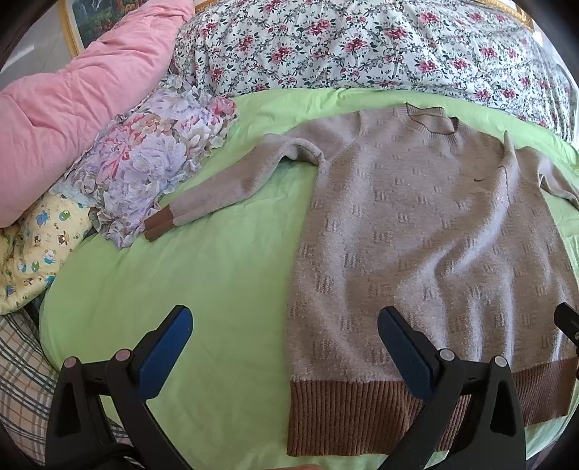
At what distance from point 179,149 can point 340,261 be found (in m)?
0.43

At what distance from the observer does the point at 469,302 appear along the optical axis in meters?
0.16

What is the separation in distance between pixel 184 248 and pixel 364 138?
371 mm

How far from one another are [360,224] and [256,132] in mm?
346

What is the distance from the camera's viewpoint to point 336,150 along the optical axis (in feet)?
1.16

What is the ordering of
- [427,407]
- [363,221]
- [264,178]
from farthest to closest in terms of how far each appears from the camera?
[264,178]
[363,221]
[427,407]

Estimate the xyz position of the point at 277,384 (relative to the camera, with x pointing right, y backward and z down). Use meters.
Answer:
(-0.007, -0.163, 0.120)

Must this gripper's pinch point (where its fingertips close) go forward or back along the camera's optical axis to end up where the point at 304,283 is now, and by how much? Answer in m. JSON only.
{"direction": "forward", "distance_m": 0.074}

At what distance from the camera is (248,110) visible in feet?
1.55

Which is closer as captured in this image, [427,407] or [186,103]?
[427,407]

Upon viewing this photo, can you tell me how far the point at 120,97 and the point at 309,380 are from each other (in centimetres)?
61.1

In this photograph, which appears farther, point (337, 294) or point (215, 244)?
point (215, 244)

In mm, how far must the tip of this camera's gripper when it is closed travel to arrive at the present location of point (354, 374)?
81

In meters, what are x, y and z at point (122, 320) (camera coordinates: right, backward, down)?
(-0.224, -0.231, 0.106)

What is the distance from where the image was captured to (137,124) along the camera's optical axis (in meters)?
0.36

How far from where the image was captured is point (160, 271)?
27.6 cm

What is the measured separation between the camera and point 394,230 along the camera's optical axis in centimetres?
23.5

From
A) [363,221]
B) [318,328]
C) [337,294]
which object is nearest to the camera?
[318,328]

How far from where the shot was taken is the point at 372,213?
0.840 feet

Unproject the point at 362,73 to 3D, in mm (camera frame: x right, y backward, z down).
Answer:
(176, -379, -386)

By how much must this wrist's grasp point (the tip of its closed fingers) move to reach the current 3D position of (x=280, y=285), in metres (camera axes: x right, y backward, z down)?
(-0.005, -0.096, 0.009)

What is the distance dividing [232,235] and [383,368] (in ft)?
0.77

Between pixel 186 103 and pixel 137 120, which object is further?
pixel 186 103

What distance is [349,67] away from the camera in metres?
0.38

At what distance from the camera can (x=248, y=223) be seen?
0.30 meters

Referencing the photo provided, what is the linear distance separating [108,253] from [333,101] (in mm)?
577

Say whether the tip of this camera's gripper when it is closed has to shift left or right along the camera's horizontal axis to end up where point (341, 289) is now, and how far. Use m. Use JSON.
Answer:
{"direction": "right", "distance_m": 0.052}
